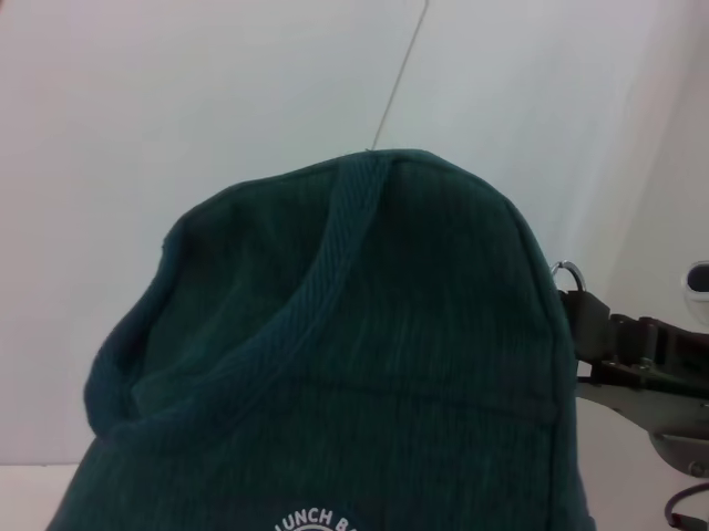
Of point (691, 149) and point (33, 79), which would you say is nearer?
point (33, 79)

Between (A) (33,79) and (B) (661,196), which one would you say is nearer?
(A) (33,79)

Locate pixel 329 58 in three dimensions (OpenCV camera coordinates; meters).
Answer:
(-0.015, -0.179, 0.573)

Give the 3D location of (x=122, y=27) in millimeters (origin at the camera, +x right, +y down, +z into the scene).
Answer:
(-140, -151, 424)

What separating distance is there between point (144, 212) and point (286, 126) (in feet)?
0.478

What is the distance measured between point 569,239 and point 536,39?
1.334 feet

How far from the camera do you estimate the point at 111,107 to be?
43.4 cm

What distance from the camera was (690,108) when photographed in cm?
138.9

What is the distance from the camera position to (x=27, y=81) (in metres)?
0.389

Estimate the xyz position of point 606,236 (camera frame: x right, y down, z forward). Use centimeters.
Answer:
(49.3, -6.2, 129.3)

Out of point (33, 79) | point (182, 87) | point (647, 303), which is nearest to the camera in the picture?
point (33, 79)

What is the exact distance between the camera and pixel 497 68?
2.606ft

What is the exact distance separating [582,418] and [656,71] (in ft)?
2.249

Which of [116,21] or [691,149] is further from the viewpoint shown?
[691,149]

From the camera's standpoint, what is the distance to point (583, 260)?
1.228 meters

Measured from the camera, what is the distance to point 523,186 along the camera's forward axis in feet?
3.102

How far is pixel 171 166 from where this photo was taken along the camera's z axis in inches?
18.96

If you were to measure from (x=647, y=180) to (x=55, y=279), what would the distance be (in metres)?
1.259

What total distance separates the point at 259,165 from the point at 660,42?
964 mm

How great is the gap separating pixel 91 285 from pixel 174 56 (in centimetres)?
16.5

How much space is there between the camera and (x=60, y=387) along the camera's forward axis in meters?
0.465

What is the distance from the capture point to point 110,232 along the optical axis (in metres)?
0.460

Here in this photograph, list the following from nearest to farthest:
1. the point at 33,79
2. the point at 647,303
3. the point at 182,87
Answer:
the point at 33,79
the point at 182,87
the point at 647,303
